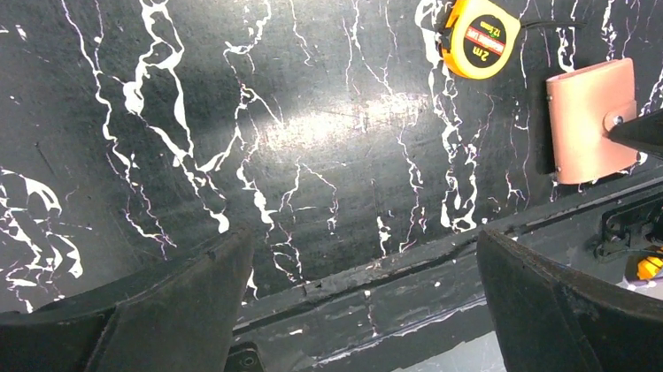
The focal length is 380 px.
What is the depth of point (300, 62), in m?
0.28
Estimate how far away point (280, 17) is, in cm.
26.2
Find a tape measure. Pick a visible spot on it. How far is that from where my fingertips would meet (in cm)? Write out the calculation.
Where the fingertips would meet: pixel (362, 235), depth ≈ 14.9 cm
Tape measure: pixel (481, 32), depth ≈ 29.3 cm
Forward = object depth - fingertip depth = 29.3 - 14.9 = 14.4 cm
Right of the fingertips ≈ 8.9 cm
Down from the fingertips ≈ -13.9 cm
Distance = sqrt(forward^2 + right^2 + down^2) = sqrt(14.4^2 + 8.9^2 + (-13.9)^2) = 21.9 cm
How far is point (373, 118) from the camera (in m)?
0.31
